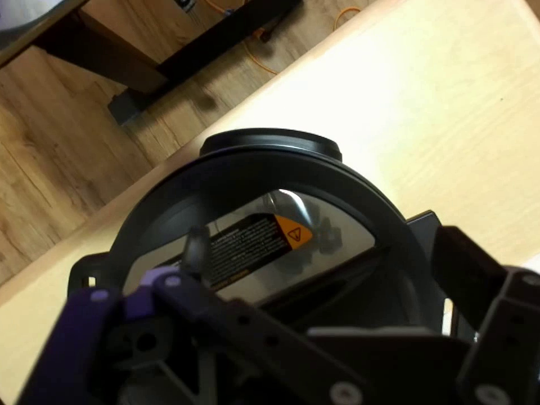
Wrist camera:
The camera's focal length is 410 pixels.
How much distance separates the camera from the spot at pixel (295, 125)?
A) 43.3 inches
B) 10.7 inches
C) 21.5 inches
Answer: C)
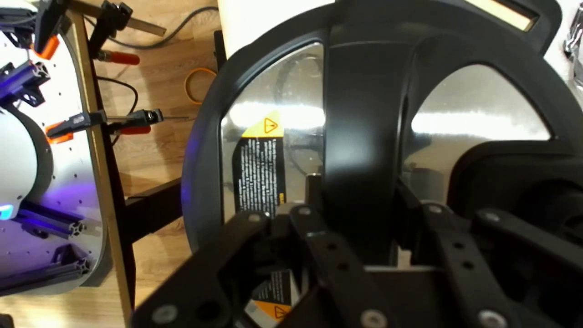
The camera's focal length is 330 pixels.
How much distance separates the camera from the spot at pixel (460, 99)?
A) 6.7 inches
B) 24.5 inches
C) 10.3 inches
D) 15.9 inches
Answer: A)
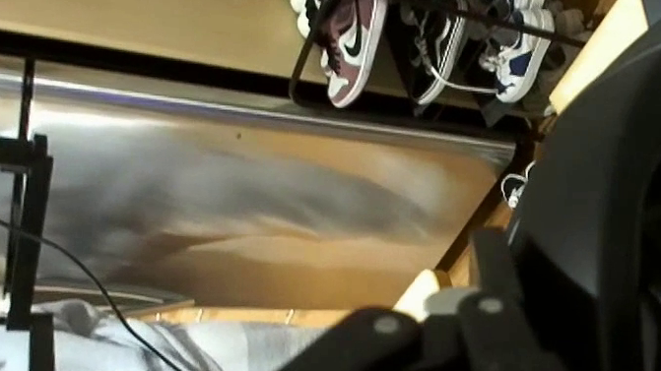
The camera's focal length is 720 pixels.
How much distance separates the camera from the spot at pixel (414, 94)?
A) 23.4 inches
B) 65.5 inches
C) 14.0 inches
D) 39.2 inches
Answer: B)
